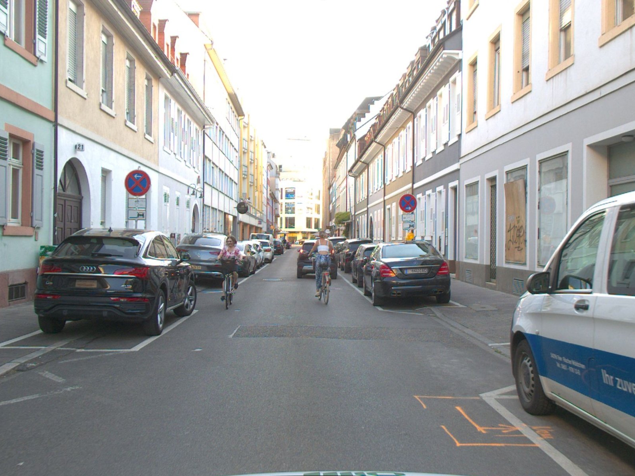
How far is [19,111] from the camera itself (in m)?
13.3

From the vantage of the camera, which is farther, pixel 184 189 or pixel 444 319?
pixel 184 189

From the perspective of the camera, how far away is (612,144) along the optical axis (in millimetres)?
12588

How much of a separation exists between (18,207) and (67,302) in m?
5.43

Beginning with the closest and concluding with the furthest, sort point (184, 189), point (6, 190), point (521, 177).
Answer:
1. point (6, 190)
2. point (521, 177)
3. point (184, 189)

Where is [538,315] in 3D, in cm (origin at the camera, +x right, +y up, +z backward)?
(193, -65, -558)

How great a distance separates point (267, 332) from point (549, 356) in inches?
235

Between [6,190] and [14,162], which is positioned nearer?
[6,190]

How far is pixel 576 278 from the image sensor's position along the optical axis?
5104 mm

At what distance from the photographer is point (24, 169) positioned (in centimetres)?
1389

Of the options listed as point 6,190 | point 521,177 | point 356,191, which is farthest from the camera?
point 356,191

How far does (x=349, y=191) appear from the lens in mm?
74521

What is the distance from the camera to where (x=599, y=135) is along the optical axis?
12256 mm

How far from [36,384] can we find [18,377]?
55 cm

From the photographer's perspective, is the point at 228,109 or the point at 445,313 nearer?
the point at 445,313

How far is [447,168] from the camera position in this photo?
2496 cm

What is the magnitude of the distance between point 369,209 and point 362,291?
110 ft

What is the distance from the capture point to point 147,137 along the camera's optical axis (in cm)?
2414

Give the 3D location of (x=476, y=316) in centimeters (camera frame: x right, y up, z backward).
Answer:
(335, -158, -1347)

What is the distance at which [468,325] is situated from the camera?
12.0m

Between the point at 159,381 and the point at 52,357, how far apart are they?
2.12 m

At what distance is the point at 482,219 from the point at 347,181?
58642mm

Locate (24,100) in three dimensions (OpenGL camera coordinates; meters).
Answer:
(-6.10, 2.74, -13.35)
